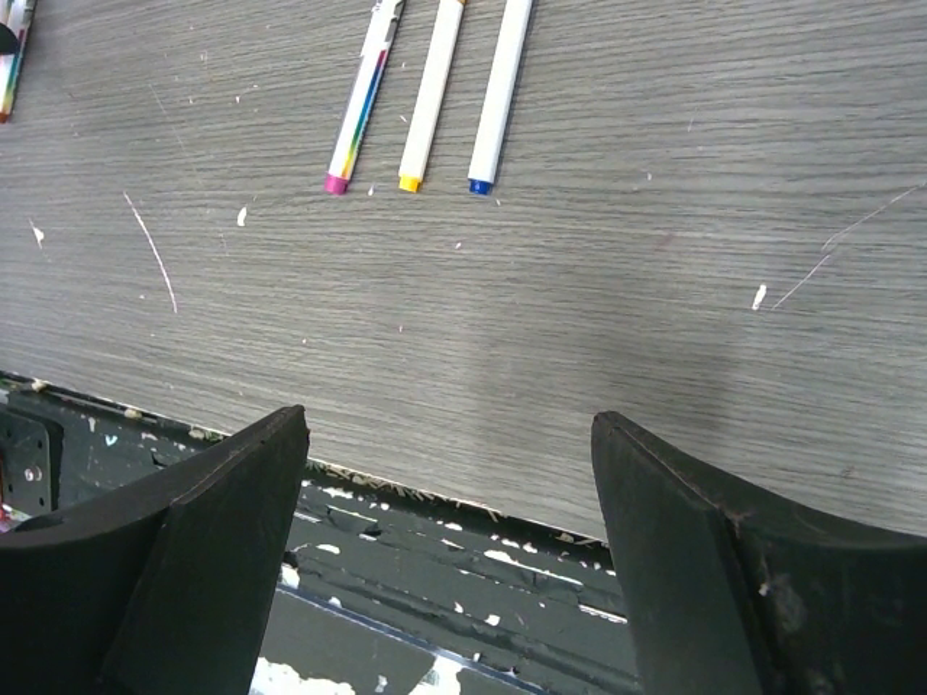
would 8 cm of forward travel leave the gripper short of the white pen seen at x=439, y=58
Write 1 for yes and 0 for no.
1
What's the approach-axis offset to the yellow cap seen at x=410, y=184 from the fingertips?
12 cm
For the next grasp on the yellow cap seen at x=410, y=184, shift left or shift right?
left
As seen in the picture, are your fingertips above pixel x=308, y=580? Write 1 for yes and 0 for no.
1
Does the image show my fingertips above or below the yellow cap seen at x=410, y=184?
below
